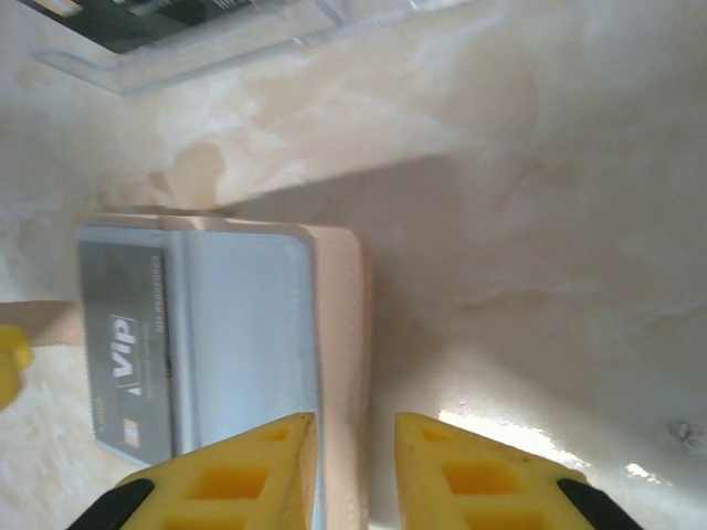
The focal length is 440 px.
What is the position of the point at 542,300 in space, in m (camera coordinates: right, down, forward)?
(0.044, 0.007, 0.101)

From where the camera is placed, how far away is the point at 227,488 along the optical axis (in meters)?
0.072

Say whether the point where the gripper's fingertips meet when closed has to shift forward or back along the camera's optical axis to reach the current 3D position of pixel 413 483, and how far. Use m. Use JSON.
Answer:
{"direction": "back", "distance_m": 0.025}

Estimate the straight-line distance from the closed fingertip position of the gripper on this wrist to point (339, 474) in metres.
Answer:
0.025

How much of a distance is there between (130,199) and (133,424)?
0.088 meters

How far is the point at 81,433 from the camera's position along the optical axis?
0.701 ft

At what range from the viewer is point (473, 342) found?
110 mm

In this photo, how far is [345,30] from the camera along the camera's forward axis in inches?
4.57

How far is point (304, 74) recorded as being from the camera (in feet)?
0.407

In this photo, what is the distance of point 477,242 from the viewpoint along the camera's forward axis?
0.106 metres

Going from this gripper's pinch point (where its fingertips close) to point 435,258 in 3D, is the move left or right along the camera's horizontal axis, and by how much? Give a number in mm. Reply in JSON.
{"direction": "right", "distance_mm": 20}

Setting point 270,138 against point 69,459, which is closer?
point 270,138

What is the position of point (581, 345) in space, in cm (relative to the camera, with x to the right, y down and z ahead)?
(5.2, 1.7, 9.8)

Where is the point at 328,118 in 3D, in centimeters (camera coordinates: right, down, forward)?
(-0.7, -4.3, 12.2)

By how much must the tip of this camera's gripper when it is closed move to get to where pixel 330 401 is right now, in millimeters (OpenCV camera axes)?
(-6, -3, 14)

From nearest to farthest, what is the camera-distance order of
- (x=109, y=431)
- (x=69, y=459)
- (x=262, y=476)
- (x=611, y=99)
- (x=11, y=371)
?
(x=262, y=476) < (x=611, y=99) < (x=11, y=371) < (x=109, y=431) < (x=69, y=459)

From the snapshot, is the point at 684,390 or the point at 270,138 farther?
the point at 270,138

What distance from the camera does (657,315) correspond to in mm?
90

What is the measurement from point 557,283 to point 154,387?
0.136 meters

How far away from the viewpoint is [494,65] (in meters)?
0.099

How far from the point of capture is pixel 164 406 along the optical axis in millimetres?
153

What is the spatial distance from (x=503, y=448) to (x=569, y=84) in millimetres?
76

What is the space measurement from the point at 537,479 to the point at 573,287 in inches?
1.92

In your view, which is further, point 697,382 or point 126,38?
point 126,38

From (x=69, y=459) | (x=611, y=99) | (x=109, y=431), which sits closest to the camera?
(x=611, y=99)

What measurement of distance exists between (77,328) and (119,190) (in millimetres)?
72

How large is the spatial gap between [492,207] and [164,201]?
4.67 inches
